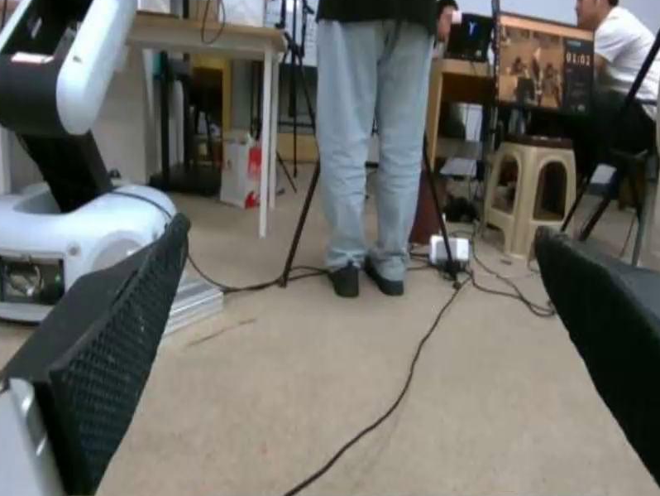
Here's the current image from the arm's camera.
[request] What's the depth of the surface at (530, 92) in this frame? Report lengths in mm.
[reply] roughly 1742 mm
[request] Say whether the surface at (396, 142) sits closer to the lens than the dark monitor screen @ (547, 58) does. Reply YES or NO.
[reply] YES
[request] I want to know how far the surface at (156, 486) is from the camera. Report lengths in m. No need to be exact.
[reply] roughly 0.66 m
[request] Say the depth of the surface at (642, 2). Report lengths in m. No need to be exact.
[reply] roughly 3.70 m
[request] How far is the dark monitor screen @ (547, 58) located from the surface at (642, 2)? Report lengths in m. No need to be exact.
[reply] roughly 2.94 m
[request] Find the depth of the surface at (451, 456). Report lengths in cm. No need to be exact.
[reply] roughly 76 cm
